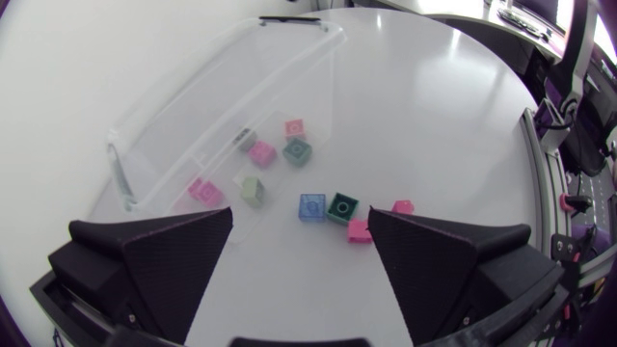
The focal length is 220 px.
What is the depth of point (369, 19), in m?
0.624
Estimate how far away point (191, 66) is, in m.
0.264
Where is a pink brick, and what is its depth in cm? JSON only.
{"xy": [262, 153], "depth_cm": 22.4}
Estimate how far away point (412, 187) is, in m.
0.273
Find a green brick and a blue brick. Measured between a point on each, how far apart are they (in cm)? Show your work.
Green brick: pixel (254, 189), depth ~ 24.1 cm
Blue brick: pixel (311, 213), depth ~ 26.0 cm
Difference in the image plane ~ 7.4 cm
Depth difference = 26.0 - 24.1 = 1.9 cm
Total distance = sqrt(difference in the image plane**2 + depth difference**2) = sqrt(7.4**2 + 1.9**2) = 7.6 cm
